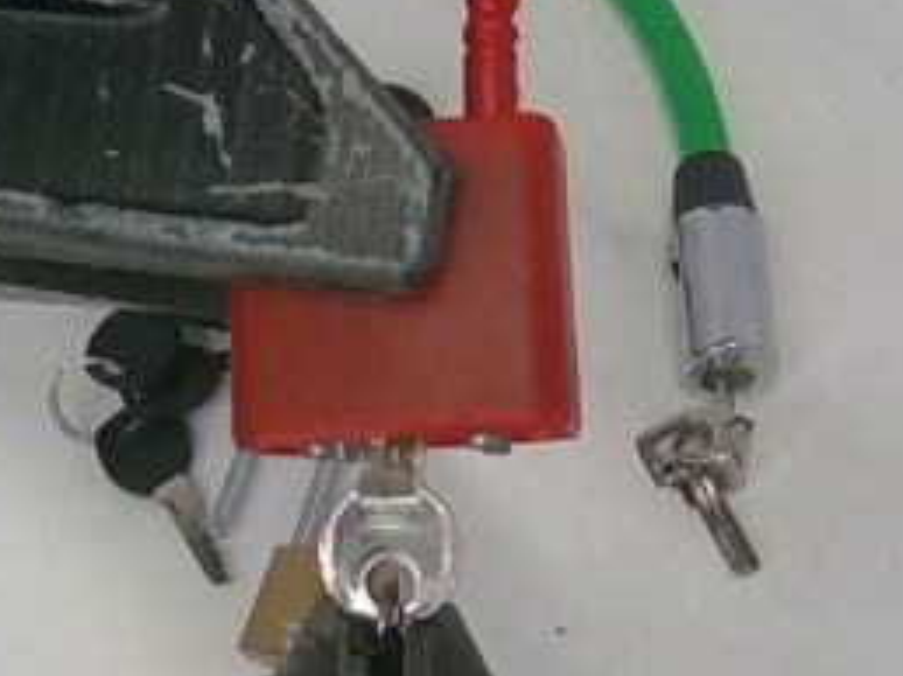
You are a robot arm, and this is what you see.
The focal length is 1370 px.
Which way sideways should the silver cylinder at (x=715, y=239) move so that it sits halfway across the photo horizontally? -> left
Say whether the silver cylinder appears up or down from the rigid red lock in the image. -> up
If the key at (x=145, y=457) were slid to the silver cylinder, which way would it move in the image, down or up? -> up
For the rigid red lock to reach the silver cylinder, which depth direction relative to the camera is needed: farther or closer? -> farther
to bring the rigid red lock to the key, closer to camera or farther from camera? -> farther
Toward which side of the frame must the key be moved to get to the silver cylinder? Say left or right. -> right
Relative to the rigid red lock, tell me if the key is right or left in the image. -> left
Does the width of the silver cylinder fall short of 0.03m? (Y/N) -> Y
